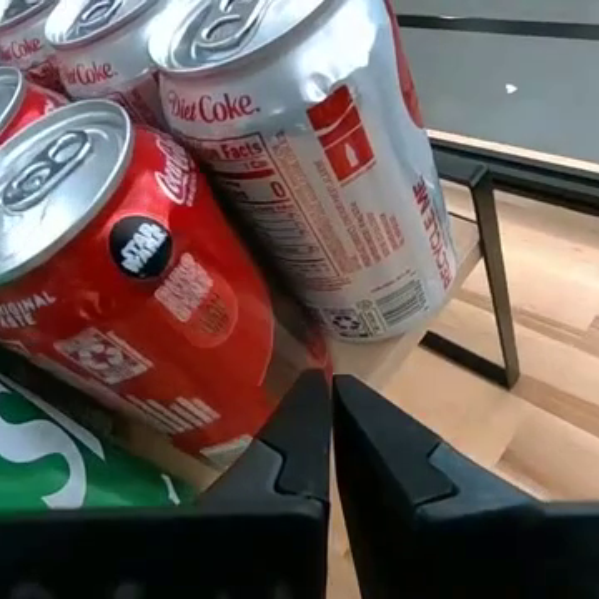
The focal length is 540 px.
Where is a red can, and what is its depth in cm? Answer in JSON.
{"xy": [115, 285], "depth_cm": 11.2}
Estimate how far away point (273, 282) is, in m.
0.165
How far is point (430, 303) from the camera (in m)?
0.187
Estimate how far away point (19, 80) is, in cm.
15.8
